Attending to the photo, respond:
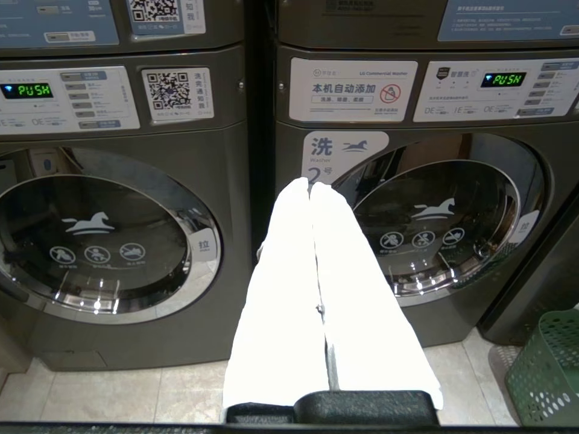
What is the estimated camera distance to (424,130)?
0.696 m

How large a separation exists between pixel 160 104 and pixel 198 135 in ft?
0.272

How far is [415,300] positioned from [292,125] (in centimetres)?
64.1

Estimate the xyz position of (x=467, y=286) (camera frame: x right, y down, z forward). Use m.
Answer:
(0.473, 0.184, 1.069)

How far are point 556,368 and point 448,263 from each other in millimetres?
386

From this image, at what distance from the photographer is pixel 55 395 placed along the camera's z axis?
1177 mm

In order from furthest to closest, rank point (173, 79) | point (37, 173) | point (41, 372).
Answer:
1. point (41, 372)
2. point (37, 173)
3. point (173, 79)

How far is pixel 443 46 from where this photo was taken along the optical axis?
0.590 metres

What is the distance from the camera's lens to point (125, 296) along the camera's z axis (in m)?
0.959

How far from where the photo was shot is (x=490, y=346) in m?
1.364

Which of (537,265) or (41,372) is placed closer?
(537,265)

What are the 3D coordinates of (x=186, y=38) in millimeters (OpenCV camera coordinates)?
(-144, -251, 550)

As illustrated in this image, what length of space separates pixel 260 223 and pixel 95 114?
41.6 centimetres

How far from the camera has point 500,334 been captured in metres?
1.331

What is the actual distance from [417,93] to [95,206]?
2.044ft

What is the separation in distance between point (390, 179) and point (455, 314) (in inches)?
24.75

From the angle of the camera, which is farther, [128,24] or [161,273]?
[161,273]

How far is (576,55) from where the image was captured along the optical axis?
630mm

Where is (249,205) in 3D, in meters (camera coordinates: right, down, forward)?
(-0.085, -0.025, 0.838)

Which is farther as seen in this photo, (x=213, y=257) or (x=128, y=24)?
(x=213, y=257)

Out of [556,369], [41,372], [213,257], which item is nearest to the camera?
[213,257]

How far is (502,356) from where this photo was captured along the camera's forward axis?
4.385 ft

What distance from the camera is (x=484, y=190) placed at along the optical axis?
33.54 inches
